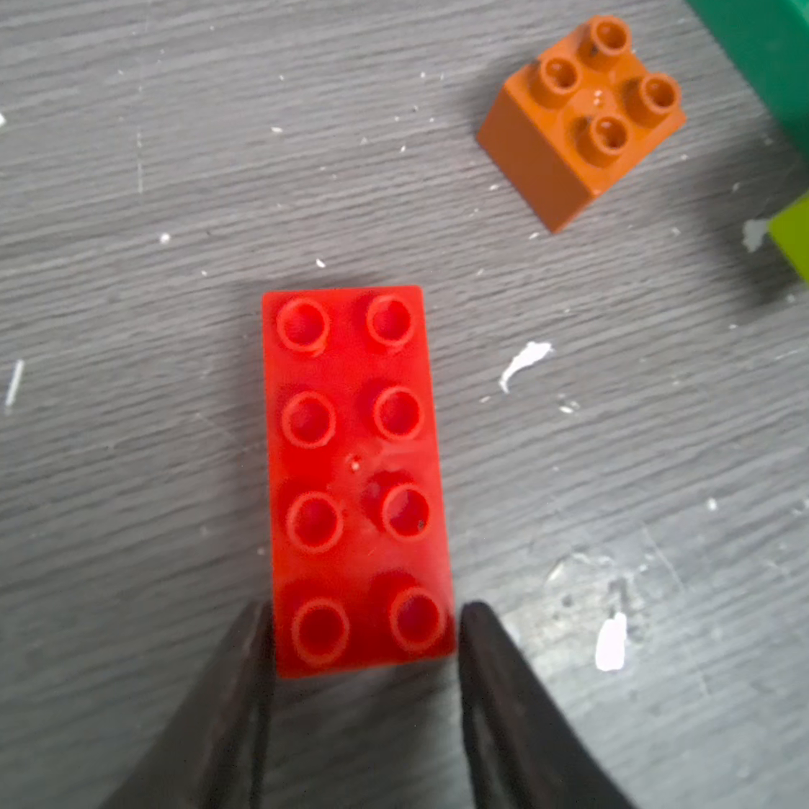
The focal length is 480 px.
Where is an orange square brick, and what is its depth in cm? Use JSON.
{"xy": [580, 115], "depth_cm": 10.7}
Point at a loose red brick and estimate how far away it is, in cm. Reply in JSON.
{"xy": [354, 468], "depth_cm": 8.6}
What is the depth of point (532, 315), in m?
0.116
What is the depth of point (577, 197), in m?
0.108
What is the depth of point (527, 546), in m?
0.106
